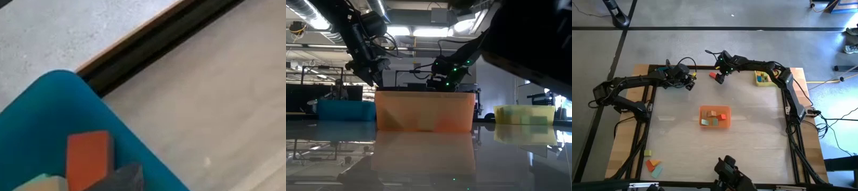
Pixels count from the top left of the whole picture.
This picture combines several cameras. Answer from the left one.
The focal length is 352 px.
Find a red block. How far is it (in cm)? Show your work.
Location: (88, 160)
Opposite edges: (65, 166), (113, 159)
Size in pixels = sqrt((113 - 65)^2 + (166 - 159)^2) = 49 px
Real size: about 3.2 cm
Depth = focal length * real size / size in pixels = 352 * 3.2 / 49 = 23.0 cm
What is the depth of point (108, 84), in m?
0.262
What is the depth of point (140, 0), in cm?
134.0
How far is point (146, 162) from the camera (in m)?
0.183
